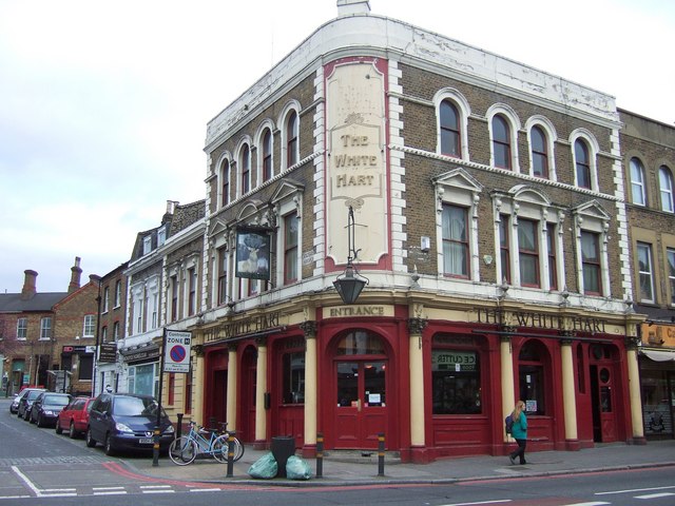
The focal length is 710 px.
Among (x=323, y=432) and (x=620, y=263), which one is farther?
(x=620, y=263)

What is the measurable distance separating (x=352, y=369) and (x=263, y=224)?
6481mm

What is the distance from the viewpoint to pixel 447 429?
19.1 metres

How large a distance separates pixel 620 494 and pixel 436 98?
1256 centimetres

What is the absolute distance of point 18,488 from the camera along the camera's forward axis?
1291 centimetres

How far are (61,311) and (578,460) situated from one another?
58.9 m

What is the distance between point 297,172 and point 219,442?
831 cm

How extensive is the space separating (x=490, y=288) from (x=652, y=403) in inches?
341

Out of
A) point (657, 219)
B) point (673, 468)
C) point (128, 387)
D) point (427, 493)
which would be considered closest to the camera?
point (427, 493)

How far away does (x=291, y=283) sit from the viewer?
69.1 feet

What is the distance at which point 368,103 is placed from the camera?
64.4 feet

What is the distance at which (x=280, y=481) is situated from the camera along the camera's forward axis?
1436cm

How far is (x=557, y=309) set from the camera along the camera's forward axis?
21.6 m

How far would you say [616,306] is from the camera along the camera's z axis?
23.8 meters

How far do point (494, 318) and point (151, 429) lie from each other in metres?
10.1

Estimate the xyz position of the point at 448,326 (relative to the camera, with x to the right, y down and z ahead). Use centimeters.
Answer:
(305, 201, 1936)

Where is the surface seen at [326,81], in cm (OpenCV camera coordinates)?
(-32, -495, 2036)

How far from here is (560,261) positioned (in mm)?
22578

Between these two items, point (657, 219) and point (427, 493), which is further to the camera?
point (657, 219)

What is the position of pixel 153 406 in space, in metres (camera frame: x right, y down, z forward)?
(-5.45, 4.55, 20.89)

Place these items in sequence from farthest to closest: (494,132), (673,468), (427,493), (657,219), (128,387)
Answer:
(128,387), (657,219), (494,132), (673,468), (427,493)

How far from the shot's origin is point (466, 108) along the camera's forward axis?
21.5 metres
